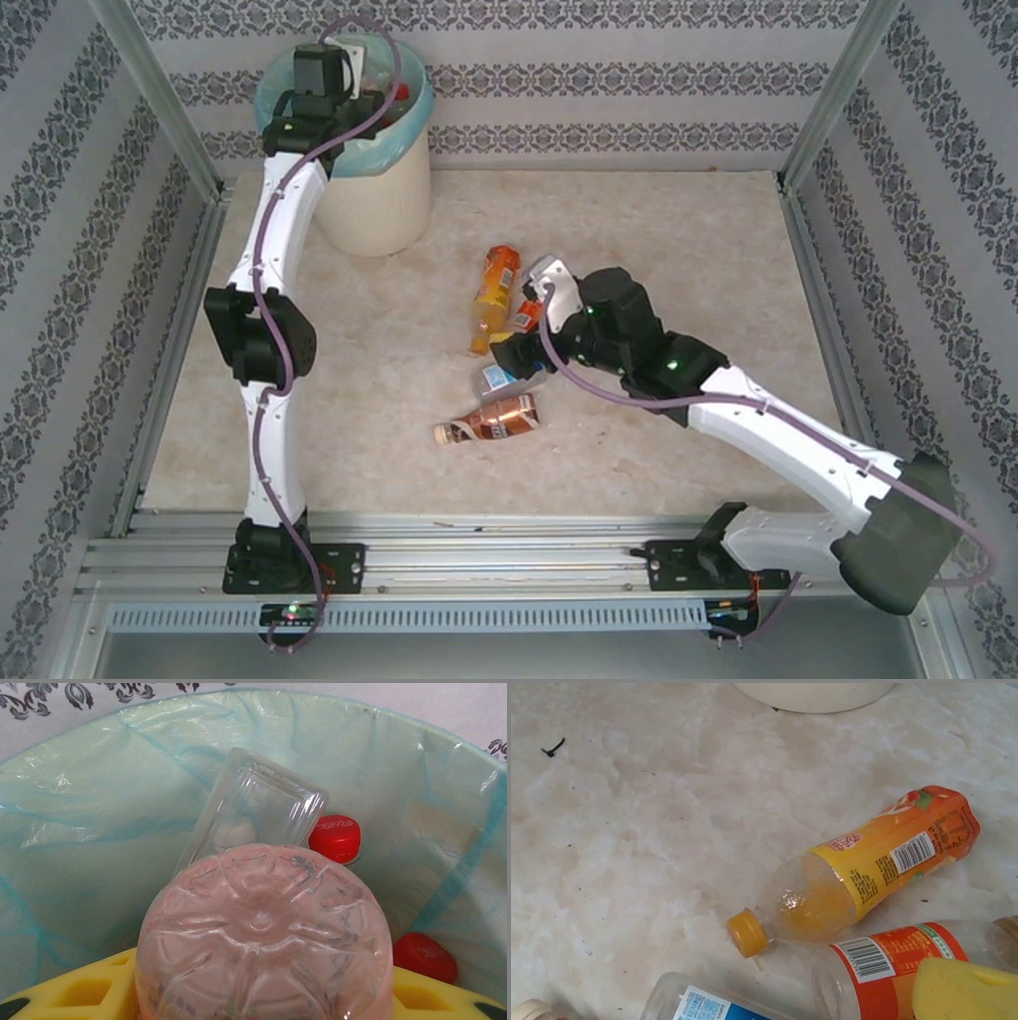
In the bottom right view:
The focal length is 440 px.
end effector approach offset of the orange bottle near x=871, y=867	0.189m.
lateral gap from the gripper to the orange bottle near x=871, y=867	Right by 0.117m.
